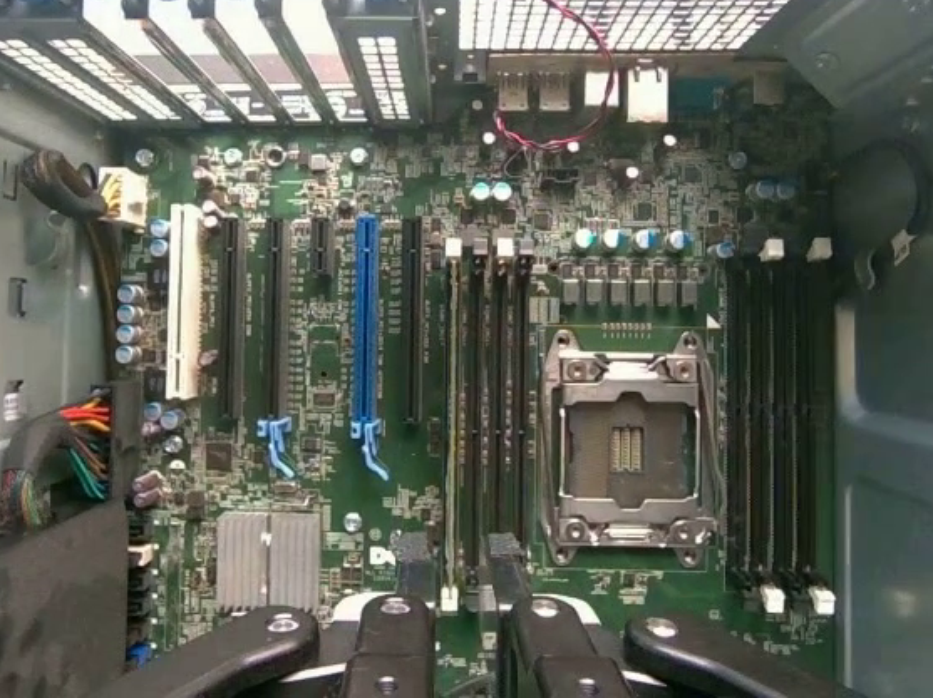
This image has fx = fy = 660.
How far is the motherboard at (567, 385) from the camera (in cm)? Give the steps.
Real span ≈ 30.6 cm
Opposite edges: (148, 402), (829, 376)
Span in the image = √((829 - 148)² + (402 - 376)²) = 681 px
Depth = focal length · real span / span in the image = 660 · 30.6 / 681 = 29.7 cm
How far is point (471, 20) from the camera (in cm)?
24.0
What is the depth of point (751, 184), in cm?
29.5
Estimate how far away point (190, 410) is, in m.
0.301
